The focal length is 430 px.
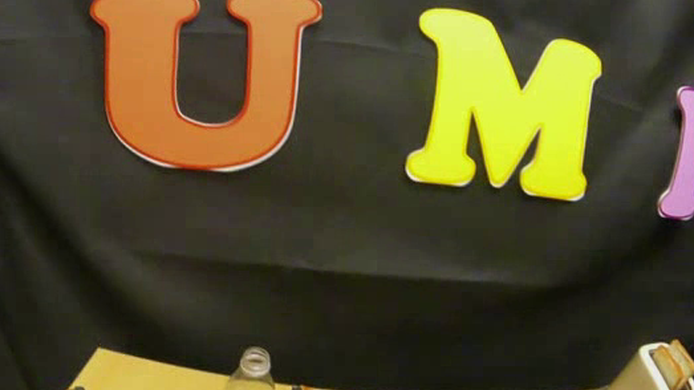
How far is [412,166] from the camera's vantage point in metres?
0.643

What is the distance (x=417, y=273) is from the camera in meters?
0.686

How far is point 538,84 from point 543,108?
43 millimetres

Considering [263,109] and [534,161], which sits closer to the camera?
[263,109]

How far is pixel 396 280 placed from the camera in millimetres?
680

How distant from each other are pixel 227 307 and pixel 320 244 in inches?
7.60

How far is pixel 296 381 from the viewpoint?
0.724 meters

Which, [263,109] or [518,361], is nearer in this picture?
[263,109]

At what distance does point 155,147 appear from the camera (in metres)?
0.568

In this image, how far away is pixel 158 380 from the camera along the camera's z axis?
0.530 m

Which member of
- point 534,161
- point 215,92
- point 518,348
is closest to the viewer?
point 215,92

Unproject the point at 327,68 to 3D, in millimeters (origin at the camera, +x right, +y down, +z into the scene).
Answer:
(-19, -202, 581)

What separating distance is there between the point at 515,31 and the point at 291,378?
2.561 feet

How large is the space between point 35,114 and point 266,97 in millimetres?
353

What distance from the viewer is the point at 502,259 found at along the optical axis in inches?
27.62

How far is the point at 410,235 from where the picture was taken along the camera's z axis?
67.7 cm

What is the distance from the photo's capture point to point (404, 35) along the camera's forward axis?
58.2cm

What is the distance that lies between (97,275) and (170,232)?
0.521 feet

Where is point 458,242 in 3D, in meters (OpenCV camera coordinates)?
(0.190, 0.084, 0.693)

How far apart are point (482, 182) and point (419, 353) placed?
0.364 meters

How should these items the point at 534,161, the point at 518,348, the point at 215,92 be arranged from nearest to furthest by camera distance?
the point at 215,92
the point at 534,161
the point at 518,348

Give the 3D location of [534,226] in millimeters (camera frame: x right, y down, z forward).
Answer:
(333, 53, 690)

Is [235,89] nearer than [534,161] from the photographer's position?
Yes
